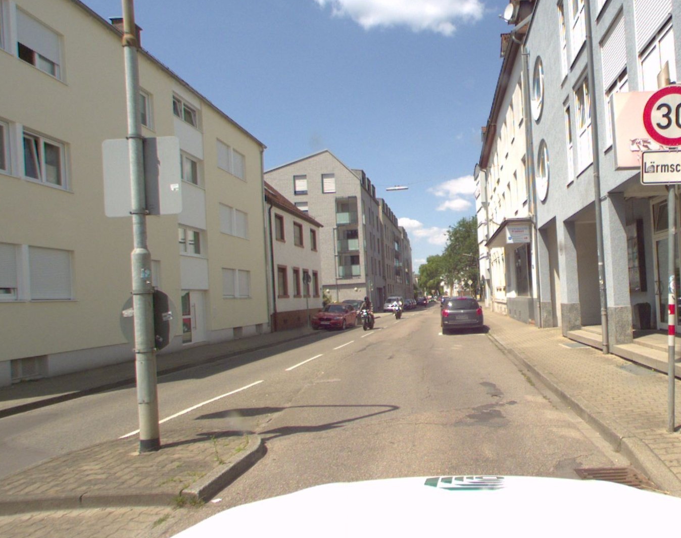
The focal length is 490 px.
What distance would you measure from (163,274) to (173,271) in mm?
589

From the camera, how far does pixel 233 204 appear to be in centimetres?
2394

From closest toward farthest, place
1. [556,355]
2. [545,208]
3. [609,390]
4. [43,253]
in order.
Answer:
[609,390] < [556,355] < [43,253] < [545,208]

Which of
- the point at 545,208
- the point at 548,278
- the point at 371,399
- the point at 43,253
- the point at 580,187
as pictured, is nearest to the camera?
the point at 371,399

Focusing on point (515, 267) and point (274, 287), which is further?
point (274, 287)

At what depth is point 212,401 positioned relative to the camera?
27.7ft

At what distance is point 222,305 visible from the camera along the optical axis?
2226cm

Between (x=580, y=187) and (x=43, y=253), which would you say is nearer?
(x=580, y=187)

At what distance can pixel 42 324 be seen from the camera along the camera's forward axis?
44.5 feet

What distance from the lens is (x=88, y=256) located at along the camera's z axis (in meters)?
15.2

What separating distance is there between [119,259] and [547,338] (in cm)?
1296

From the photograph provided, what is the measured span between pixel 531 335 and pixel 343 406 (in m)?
10.3

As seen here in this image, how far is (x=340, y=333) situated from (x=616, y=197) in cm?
1753

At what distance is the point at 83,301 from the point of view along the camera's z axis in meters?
14.9

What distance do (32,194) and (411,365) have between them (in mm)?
9795

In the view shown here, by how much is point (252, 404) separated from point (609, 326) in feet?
23.4

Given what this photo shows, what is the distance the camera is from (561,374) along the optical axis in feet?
25.8

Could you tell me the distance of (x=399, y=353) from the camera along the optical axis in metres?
13.6

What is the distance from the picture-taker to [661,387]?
6003 millimetres

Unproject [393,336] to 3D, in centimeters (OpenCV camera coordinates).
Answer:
(230, 268, 1984)

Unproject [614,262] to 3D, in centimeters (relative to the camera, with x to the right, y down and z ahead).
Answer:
(567, -15, 915)

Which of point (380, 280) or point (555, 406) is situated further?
point (380, 280)

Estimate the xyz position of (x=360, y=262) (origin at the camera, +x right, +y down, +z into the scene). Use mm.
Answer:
(2691, -648, 53433)
